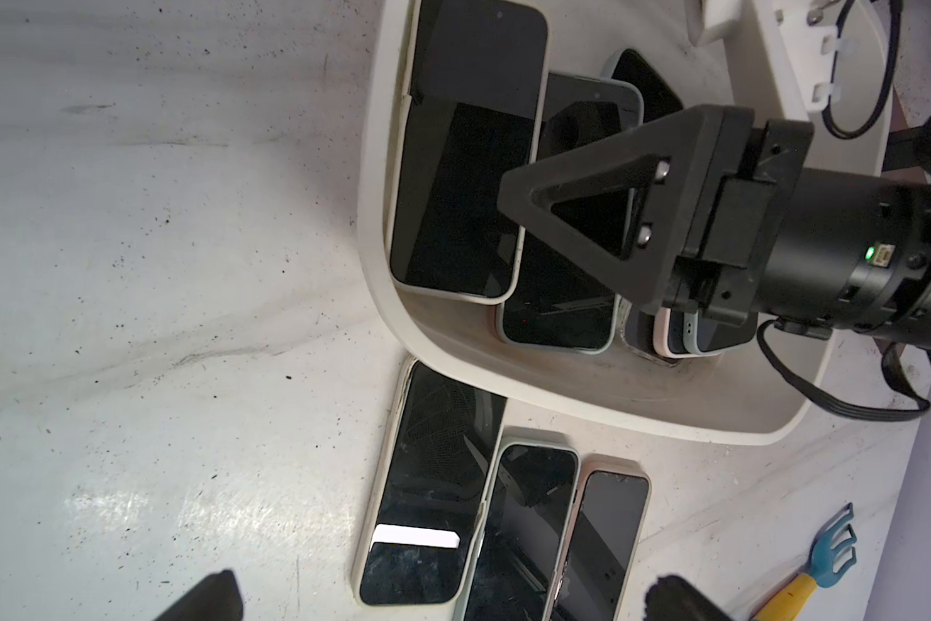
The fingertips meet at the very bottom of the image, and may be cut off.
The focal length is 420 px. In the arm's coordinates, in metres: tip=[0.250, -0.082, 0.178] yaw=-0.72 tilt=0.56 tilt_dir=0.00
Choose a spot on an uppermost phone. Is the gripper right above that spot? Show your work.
Uppermost phone: at (477, 38)
Where the gripper would land: (327, 424)
Gap right in the picture ~ 0.076 m
Gap up in the picture ~ 0.191 m
Picture right, in the arm's axes = (cos(yaw), sin(yaw)) = (cos(-0.72), sin(-0.72)) = (0.752, -0.659)
Picture up, in the arm's axes = (-sin(yaw), cos(yaw)) = (0.659, 0.752)
Move = gap right * picture right + gap up * picture up = 0.076 * (0.752, -0.659) + 0.191 * (0.659, 0.752) = (0.183, 0.094) m
New position = tip + move = (0.250, -0.082) + (0.183, 0.094) = (0.433, 0.012) m
Distance to move = sqrt(0.183**2 + 0.094**2) = 0.206 m
Lined up (within 0.02 m)? 0.206 >= 0.02, so no
